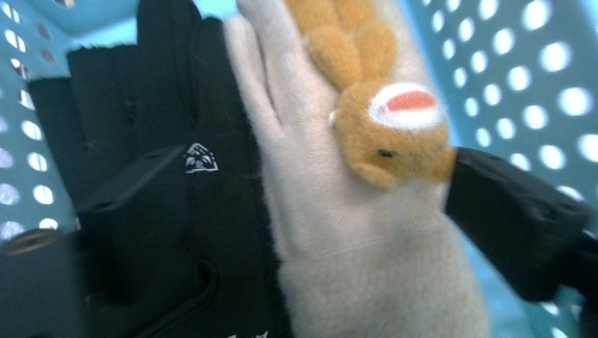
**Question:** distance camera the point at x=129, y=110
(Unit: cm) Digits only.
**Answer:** 13.9

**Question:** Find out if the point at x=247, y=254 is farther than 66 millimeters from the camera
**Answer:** Yes.

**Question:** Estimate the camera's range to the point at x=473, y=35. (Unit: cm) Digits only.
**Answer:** 12.5

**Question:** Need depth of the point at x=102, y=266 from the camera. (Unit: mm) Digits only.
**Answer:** 64

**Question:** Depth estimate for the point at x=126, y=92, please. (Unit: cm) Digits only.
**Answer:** 14.0

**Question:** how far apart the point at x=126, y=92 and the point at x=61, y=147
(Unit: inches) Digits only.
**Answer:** 1.5

